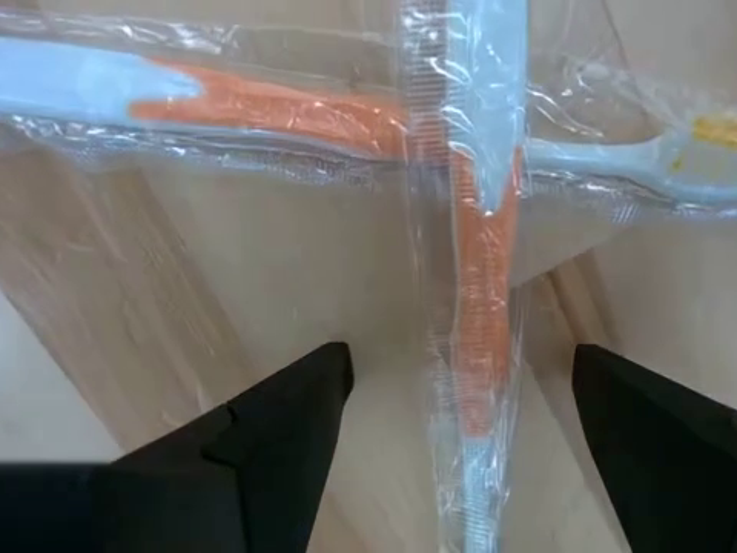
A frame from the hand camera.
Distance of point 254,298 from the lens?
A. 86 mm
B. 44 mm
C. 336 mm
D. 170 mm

A. 86 mm

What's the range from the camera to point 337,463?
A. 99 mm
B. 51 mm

A. 99 mm

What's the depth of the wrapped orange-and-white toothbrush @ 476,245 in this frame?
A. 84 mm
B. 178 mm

A. 84 mm

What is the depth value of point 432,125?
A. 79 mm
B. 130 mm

A. 79 mm

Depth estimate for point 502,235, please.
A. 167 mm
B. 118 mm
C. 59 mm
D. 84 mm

D. 84 mm

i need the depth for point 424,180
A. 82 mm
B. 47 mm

A. 82 mm

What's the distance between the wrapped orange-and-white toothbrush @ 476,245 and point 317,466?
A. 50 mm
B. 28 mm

A. 50 mm

